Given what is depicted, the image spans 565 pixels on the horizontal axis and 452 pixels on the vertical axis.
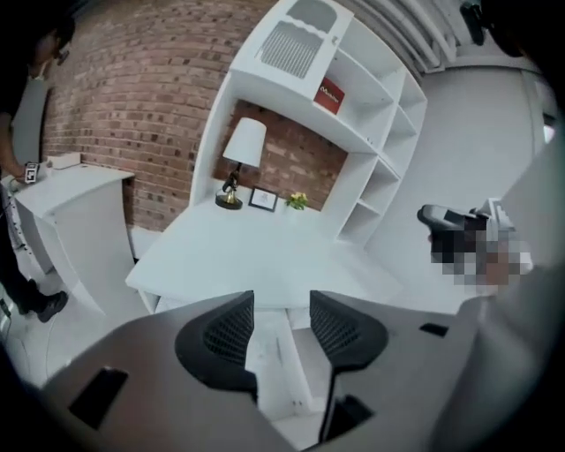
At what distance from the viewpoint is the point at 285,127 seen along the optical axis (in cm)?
65.6

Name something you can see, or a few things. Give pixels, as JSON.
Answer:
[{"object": "drawer", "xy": [284, 375]}]

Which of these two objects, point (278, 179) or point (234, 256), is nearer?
point (234, 256)

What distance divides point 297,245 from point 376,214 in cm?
63.3

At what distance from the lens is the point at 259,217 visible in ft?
2.035

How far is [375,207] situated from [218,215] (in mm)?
919

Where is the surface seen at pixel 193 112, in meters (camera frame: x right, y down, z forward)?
(-0.470, -0.601, 0.505)

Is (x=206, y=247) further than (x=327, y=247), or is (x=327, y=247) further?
(x=327, y=247)

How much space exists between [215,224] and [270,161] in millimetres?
505

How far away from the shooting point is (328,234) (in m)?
0.756

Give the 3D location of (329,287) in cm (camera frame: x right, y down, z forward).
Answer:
(14.1, 18.5, 36.3)

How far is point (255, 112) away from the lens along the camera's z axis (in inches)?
22.97

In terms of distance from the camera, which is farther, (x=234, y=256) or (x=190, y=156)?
(x=190, y=156)

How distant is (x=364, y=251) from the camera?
0.782 meters

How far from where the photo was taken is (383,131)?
484mm

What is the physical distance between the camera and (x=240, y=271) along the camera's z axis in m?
0.297

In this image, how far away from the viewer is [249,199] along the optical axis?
2.323 feet

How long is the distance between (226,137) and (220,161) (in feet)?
0.442
